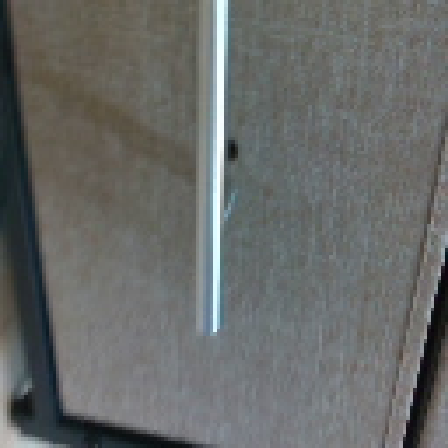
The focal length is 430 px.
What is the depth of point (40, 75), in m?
0.191
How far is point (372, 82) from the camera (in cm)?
16.2
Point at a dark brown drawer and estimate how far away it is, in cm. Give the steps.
Location: (334, 229)
Endpoints: (40, 224), (425, 224)
Size in pixels = 425 − 40 = 385 px
Real size ≈ 17.6 cm
Distance from the camera = focal length × real size ÷ size in pixels = 430 × 17.6 ÷ 385 = 19.7 cm
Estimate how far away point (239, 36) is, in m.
0.168
